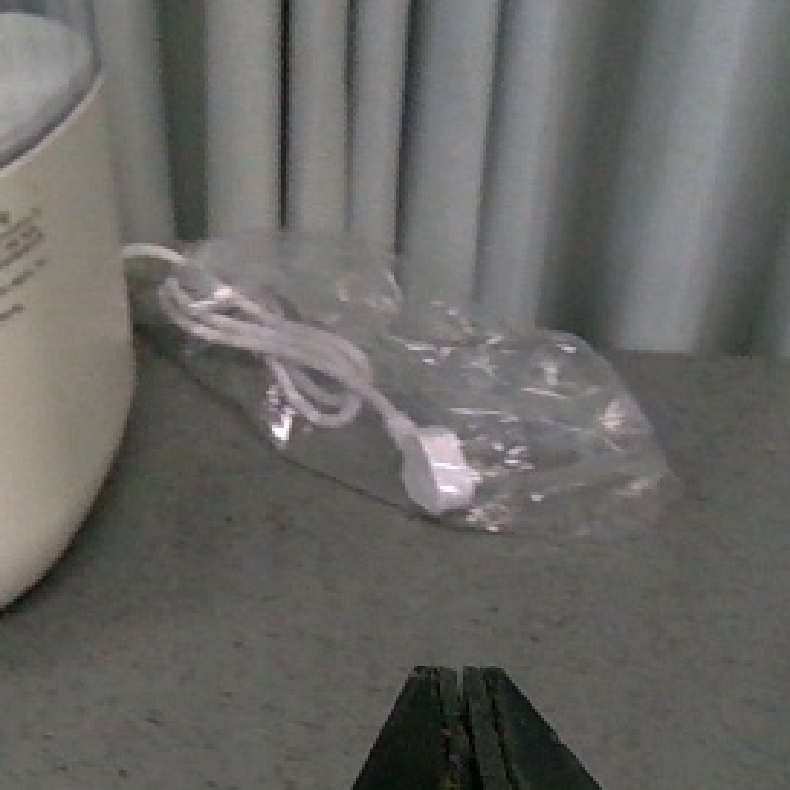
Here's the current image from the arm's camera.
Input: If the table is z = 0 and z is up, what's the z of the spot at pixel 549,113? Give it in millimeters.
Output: 120 mm.
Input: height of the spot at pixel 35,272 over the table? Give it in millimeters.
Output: 131 mm.
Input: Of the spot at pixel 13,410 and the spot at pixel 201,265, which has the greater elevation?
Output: The spot at pixel 13,410.
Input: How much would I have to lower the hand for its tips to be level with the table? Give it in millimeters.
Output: 200 mm.
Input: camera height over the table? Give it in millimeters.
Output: 273 mm.
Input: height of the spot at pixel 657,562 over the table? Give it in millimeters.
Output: 0 mm.
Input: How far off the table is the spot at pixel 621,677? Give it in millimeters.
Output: 0 mm.
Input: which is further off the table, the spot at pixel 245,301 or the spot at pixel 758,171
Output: The spot at pixel 758,171.
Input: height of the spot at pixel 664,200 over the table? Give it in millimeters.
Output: 76 mm.
